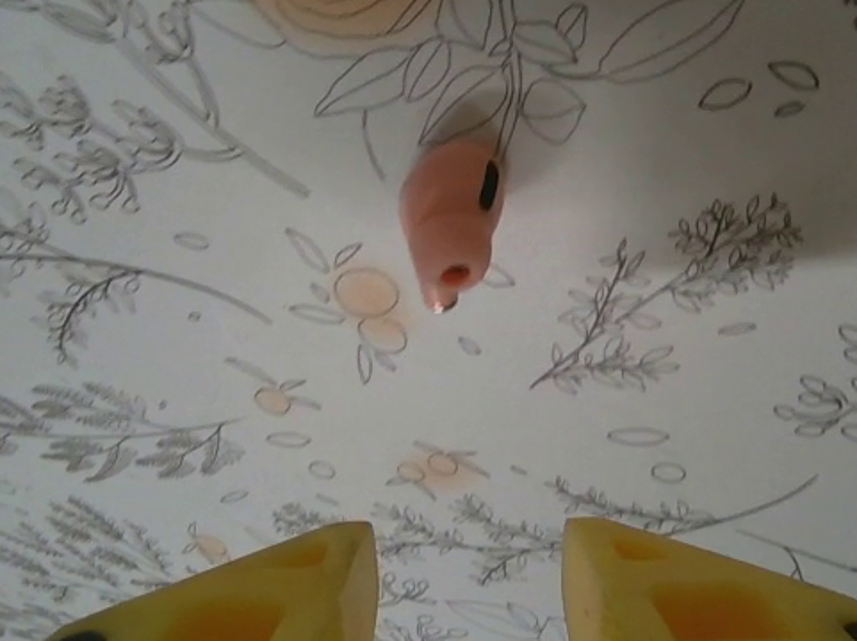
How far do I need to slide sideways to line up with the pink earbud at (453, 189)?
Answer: left 0.002 metres
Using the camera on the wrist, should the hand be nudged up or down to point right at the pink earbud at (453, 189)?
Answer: up
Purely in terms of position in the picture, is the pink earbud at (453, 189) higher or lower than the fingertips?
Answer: higher
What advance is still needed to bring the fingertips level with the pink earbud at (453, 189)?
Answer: 0.028 metres
